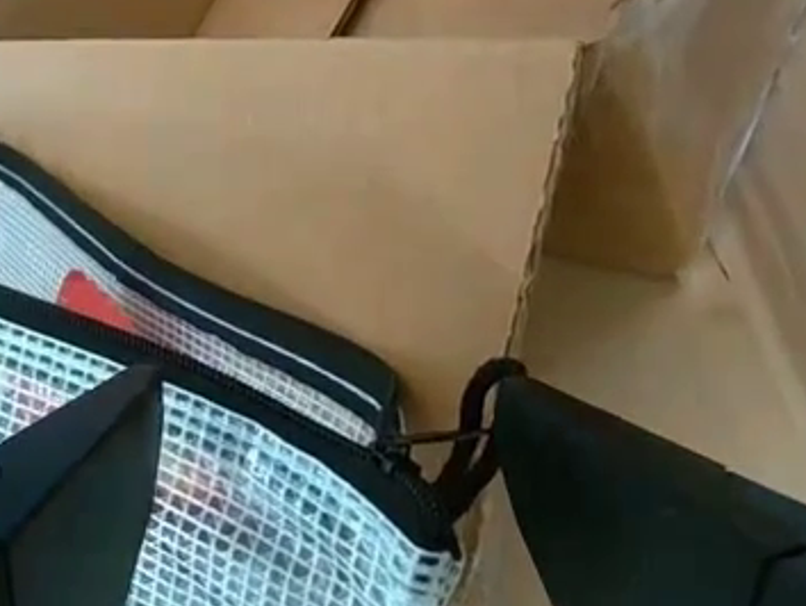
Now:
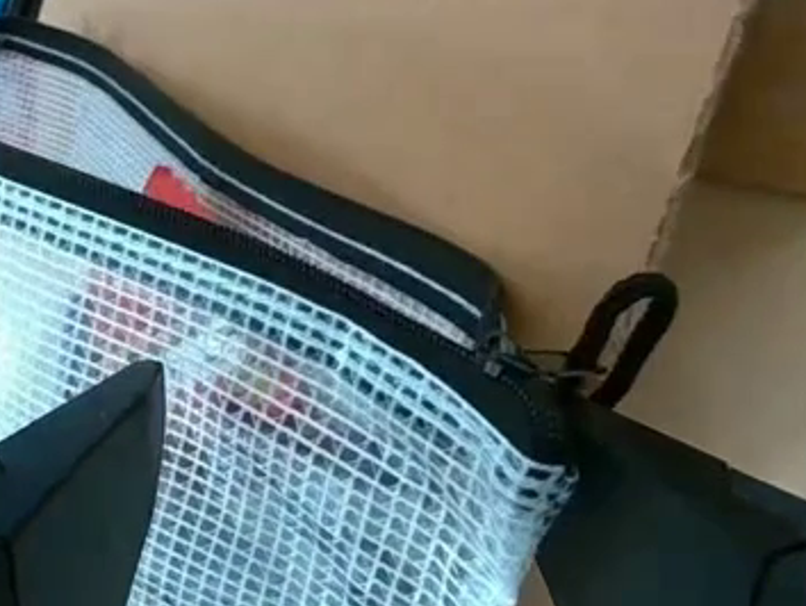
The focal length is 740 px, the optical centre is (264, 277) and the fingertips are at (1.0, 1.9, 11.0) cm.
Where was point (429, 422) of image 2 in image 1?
[333, 516]
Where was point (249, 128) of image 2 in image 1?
[157, 230]
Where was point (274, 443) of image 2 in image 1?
[196, 540]
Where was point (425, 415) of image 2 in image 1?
[329, 509]
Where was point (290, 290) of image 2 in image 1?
[204, 397]
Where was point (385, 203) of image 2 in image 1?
[284, 303]
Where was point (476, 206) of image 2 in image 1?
[364, 306]
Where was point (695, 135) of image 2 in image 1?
[534, 242]
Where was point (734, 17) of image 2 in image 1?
[554, 141]
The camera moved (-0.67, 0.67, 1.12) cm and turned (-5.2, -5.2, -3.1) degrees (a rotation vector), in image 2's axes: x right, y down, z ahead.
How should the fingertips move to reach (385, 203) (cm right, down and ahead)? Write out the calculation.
In image 1: (284, 303)
Lens distortion: small
With the camera's turn undone = (284, 303) rotated by (5.2, 5.2, 3.1) degrees = (352, 239)
Shift in y = 239 - 203 = 36 px
Pixels from centre = 239 - 277 = -38 px
Depth = (focal length * move down - pixels from centre * move ahead) / shift = (740 * 0.67 - (-38) * 1.12) / 36 = (495.8 - (-42.56)) / 36 = 538.36 / 36 = 15.0 cm
Right of the camera = (x - centre x) * depth / focal length = (385 - 264) * 15.0 / 740 = 2.5 cm
Down from the camera = (y - centre y) * depth / focal length = (203 - 277) * 15.0 / 740 = -1.5 cm
Offset = (right, down, depth) - fingertips = (2.5, -1.5, 15.0) - (1.0, 1.9, 11.0) = (1.5, -3.4, 4.0) cm
Is that point where the fingertips would close? no
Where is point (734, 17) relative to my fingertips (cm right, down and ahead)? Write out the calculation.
In image 1: (554, 141)
Lens distortion: small
With the camera's turn undone = (554, 141) rotated by (5.2, 5.2, 3.1) degrees = (651, 82)
Shift in x = 651 - 734 = -83 px
Pixels from centre = 651 - 264 = 387 px
Depth = (focal length * move right - pixels from centre * move ahead) / shift = (740 * (-0.67) - 387 * 1.12) / (-83) = (-495.8 - 433.44) / (-83) = -929.24 / (-83) = 11.2 cm
Right of the camera = (x - centre x) * depth / focal length = (734 - 264) * 11.2 / 740 = 7.1 cm
Down from the camera = (y - centre y) * depth / focal length = (17 - 277) * 11.2 / 740 = -3.9 cm
Offset = (right, down, depth) - fingertips = (7.1, -3.9, 11.2) - (1.0, 1.9, 11.0) = (6.1, -5.8, 0.2) cm
Is that point where the fingertips would close? no
